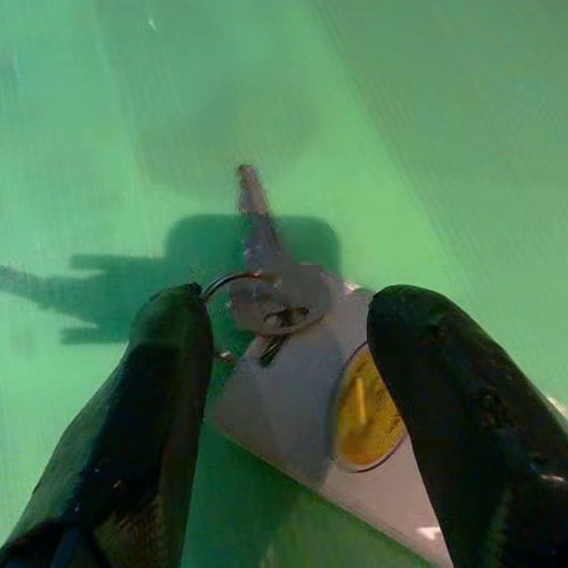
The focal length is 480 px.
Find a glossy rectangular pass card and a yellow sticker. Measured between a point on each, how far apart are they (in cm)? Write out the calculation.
Glossy rectangular pass card: at (314, 413), depth ≈ 10.6 cm
Yellow sticker: at (369, 428), depth ≈ 10.5 cm
Gap across the image ≈ 1.2 cm
Depth gap = 10.6 − 10.5 = 0.1 cm
Total distance = √(gap across the image² + depth gap²) = √(1.2² + 0.1²) = 1.2 cm
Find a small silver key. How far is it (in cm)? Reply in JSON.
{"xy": [288, 298], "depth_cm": 11.9}
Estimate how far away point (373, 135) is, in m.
0.14
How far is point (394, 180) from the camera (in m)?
0.14
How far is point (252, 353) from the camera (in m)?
0.11
